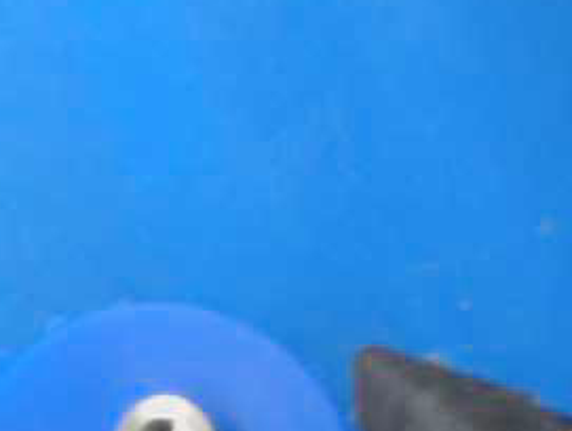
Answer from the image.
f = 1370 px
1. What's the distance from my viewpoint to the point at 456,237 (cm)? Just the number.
24.1
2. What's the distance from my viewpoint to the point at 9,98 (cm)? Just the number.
24.4
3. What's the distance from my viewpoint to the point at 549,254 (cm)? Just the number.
24.2
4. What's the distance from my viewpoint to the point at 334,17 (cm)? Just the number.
26.6
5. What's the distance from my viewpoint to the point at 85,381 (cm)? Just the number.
16.6
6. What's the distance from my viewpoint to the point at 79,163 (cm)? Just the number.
23.8
